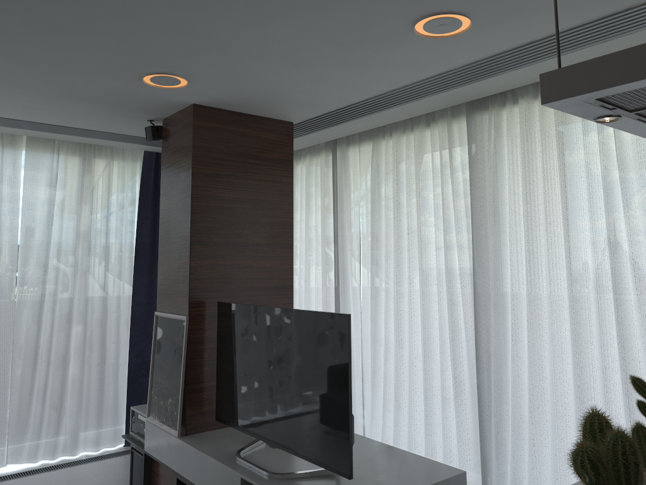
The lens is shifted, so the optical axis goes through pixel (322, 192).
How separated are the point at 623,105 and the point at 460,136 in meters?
2.73

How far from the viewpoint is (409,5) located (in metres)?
2.27

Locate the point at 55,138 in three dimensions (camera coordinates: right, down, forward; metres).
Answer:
(-2.19, -0.44, 4.55)

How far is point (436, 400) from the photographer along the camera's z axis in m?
3.79

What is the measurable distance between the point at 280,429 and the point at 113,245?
2711mm

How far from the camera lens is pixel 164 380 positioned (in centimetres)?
356

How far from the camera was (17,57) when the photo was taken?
2.79 meters

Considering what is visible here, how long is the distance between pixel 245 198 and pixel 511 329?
1.87 meters

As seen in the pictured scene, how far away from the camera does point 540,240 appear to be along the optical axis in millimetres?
3251

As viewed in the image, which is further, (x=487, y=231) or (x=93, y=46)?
(x=487, y=231)

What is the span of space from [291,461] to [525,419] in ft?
4.58

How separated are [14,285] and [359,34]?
3439 mm

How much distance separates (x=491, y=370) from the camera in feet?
11.3

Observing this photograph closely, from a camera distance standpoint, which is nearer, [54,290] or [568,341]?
[568,341]

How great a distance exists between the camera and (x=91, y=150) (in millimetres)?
4826

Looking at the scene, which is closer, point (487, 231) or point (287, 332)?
point (287, 332)

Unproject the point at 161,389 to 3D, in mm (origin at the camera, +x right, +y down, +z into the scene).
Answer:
(-1039, 1266, 3579)

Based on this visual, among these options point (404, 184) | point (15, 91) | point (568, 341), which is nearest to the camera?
point (568, 341)

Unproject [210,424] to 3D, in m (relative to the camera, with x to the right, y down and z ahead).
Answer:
(-0.69, 1.43, 3.44)

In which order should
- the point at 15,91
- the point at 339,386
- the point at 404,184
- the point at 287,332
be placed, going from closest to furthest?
the point at 339,386
the point at 287,332
the point at 15,91
the point at 404,184

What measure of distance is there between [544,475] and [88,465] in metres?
3.30

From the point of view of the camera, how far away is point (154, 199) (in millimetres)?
5120

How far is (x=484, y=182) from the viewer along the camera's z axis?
357cm
